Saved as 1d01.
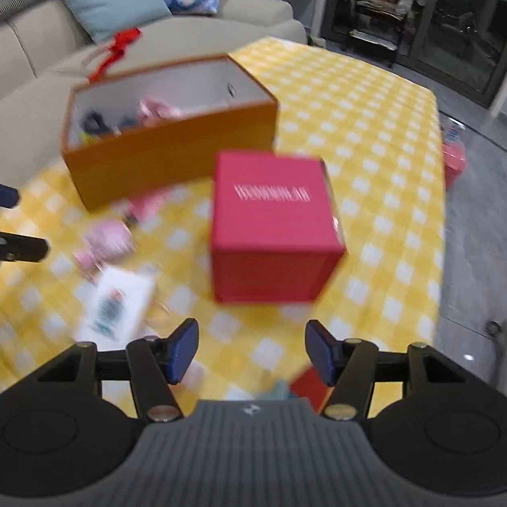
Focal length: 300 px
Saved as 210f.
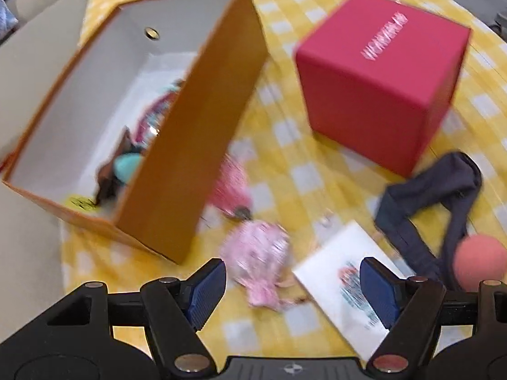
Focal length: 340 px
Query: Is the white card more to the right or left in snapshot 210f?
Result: Right.
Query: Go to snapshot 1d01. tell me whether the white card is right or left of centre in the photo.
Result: Left.
